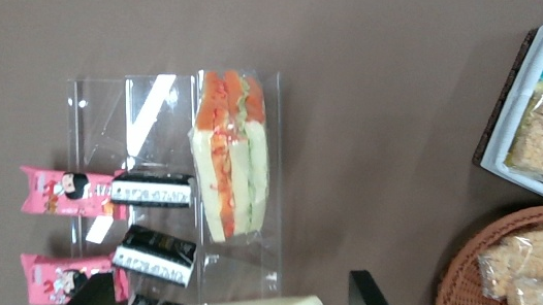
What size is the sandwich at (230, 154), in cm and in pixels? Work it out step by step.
True size: about 14.2 cm
Opposite edges: (224, 74), (236, 234)
Apparent size = sqrt((236 - 224)^2 + (234 - 74)^2) = 160 px
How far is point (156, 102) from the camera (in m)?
0.506
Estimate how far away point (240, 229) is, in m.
0.356
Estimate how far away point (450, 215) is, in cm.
54.0
